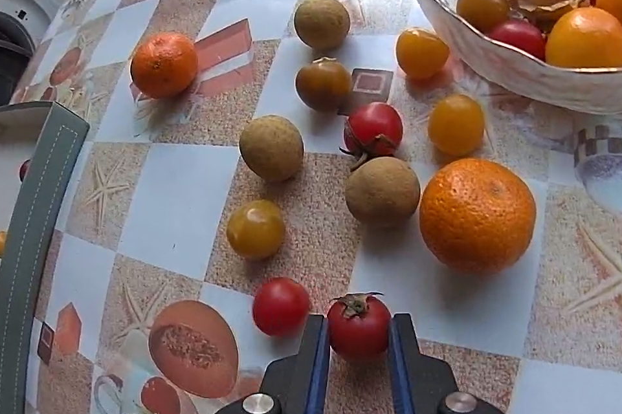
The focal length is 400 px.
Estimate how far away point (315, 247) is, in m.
0.155
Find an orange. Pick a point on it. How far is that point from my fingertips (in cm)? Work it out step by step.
Where the fingertips would meet: pixel (359, 338), depth ~ 12.9 cm
Orange: pixel (479, 211), depth ~ 10.8 cm
Forward = object depth - fingertip depth = 10.8 - 12.9 = -2.1 cm
Right of the fingertips ~ 3.3 cm
Down from the fingertips ~ -4.1 cm
Straight-line distance = sqrt(forward**2 + right**2 + down**2) = sqrt((-2.1)**2 + 3.3**2 + (-4.1)**2) = 5.7 cm
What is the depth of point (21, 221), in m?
0.188
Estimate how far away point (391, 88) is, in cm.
16.3
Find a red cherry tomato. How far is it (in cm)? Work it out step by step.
Position in the image: (281, 305)
Edge pixels: (266, 334), (293, 280)
Size in the image = sqrt((293 - 266)**2 + (334 - 280)**2) = 60 px
Physical size ~ 2.2 cm
Depth = focal length * physical size / size in the image = 400 * 2.2 / 60 = 14.7 cm
